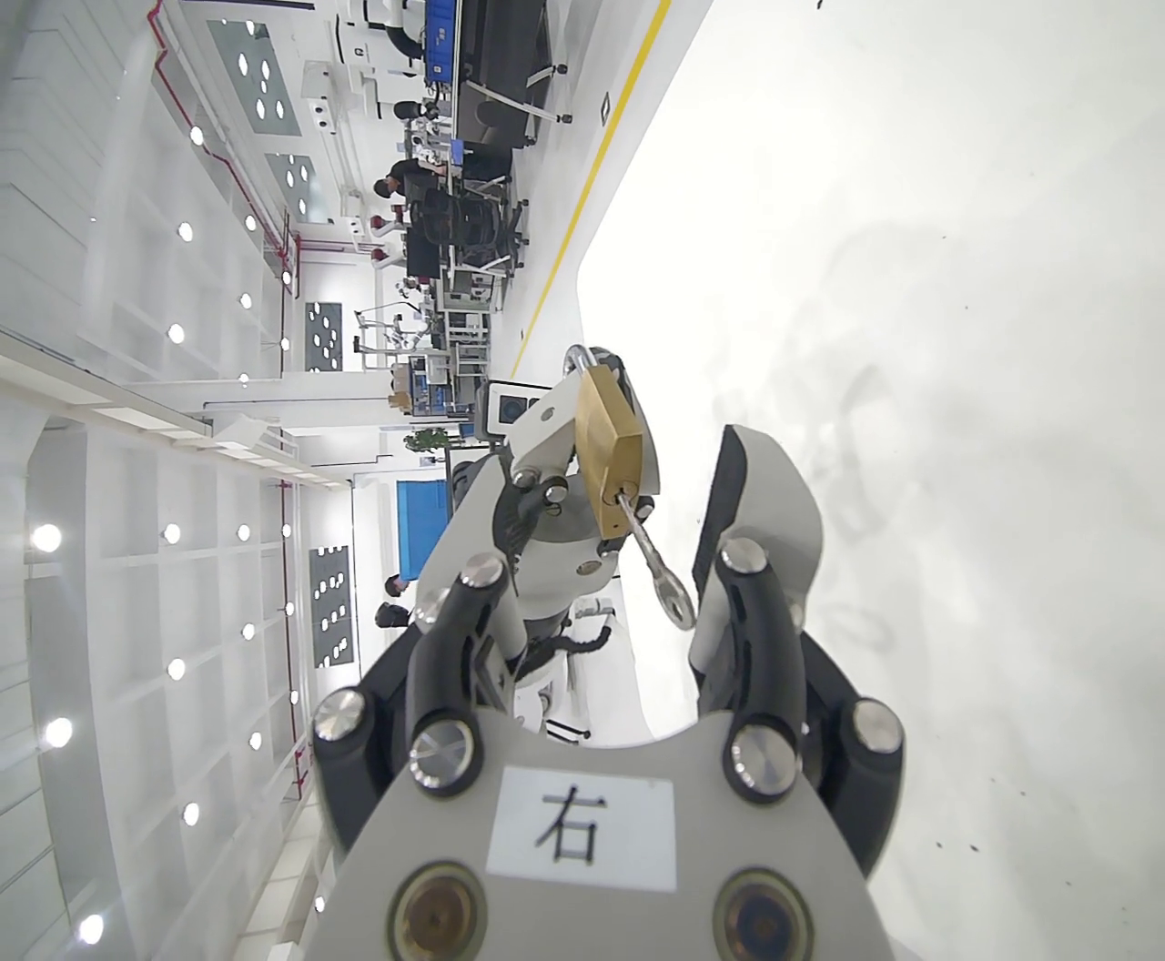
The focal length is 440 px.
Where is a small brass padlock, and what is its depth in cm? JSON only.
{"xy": [609, 446], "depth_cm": 14.7}
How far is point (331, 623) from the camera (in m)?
6.133
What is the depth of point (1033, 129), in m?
0.151
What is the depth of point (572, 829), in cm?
6.2
